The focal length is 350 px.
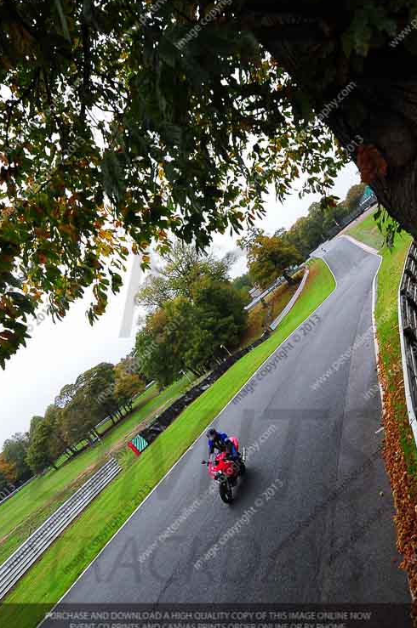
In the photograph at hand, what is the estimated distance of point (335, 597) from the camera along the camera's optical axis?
15.3ft

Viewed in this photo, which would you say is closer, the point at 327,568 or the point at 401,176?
the point at 401,176

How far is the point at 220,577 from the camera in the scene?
6202mm

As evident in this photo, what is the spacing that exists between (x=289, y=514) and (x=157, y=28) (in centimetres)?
730

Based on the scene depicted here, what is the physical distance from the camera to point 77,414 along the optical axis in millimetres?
41560

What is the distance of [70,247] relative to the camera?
454cm

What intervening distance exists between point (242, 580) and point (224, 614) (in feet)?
1.85

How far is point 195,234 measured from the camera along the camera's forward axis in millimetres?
4256

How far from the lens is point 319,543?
18.3 ft

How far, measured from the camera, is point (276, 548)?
6063 mm

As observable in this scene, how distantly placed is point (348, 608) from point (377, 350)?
807 centimetres

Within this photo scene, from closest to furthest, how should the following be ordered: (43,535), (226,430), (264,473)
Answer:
(264,473) → (226,430) → (43,535)

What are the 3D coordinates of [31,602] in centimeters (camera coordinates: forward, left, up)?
(1058, 532, -869)

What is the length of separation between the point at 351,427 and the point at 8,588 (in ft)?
47.1

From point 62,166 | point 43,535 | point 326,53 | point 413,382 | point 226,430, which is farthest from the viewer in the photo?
point 43,535

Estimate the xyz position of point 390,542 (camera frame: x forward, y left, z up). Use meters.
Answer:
(4.94, -2.55, -3.21)

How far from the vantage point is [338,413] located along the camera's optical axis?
908 cm

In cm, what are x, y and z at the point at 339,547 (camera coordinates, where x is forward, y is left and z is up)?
(527, -197, -350)

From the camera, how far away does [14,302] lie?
2.98 metres

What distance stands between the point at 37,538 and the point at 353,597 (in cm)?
1720

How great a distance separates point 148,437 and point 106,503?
662 cm

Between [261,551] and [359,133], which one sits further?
[261,551]
